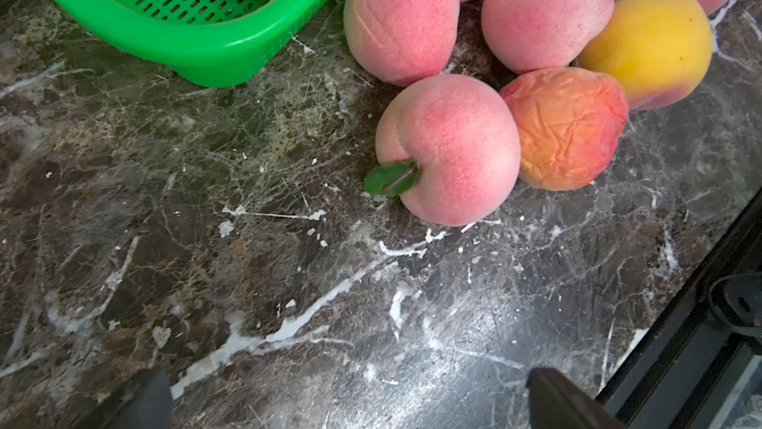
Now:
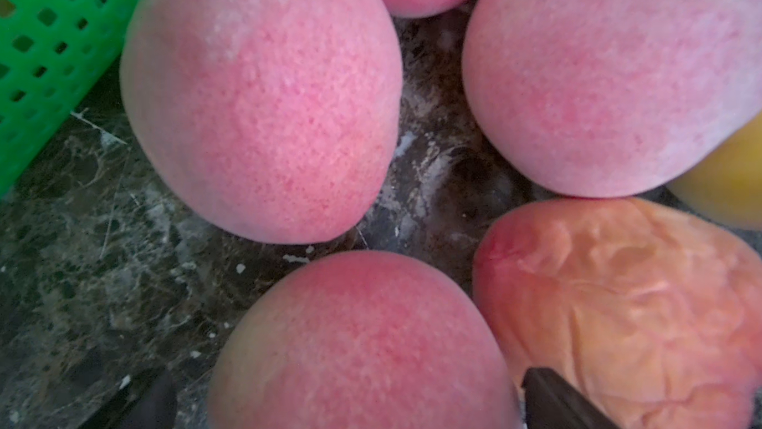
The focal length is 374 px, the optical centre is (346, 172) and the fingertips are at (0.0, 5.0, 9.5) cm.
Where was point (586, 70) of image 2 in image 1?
out of view
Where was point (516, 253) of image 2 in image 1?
[510, 93]
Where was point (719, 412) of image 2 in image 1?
[595, 121]
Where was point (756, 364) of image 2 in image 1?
[608, 105]
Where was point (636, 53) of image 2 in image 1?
out of view
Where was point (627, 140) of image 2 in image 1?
[551, 26]
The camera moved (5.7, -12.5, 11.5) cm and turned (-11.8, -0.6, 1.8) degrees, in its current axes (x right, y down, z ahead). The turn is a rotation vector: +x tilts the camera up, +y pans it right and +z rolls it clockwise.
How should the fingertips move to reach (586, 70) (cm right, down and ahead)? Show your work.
In image 1: out of view, so can't triangulate
Depth by eye ≈ 8.8 cm
Right of the camera ≈ 5.7 cm
Down from the camera ≈ -2.2 cm
From the fingertips = (right, down, depth) - fingertips = (5.7, -2.2, 8.8) - (0.0, 5.0, 9.5) = (5.7, -7.2, -0.7) cm
Between the fingers? no
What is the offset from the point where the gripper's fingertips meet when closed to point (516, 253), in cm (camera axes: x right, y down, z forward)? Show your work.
In image 1: (510, 93)
Lens distortion: small
Corrected for the turn = (510, 93) rotated by (11.8, 0.6, -1.8) degrees = (522, 1)
Disparity in y = 1 - 253 = -252 px
Pixels from centre = 1 - 172 = -171 px
Depth = (focal length * move down - pixels from centre * move ahead) / disparity = (374 * (-12.5) - (-171) * 11.5) / (-252) = (-4675 - (-1966.5)) / (-252) = -2708.5 / (-252) = 10.7 cm
Right of the camera = (x - centre x) * depth / focal length = (516 - 346) * 10.7 / 374 = 4.9 cm
Down from the camera = (y - centre y) * depth / focal length = (253 - 172) * 10.7 / 374 = 2.3 cm
From the fingertips = (right, down, depth) - fingertips = (4.9, 2.3, 10.7) - (0.0, 5.0, 9.5) = (4.9, -2.7, 1.2) cm
Between the fingers? no
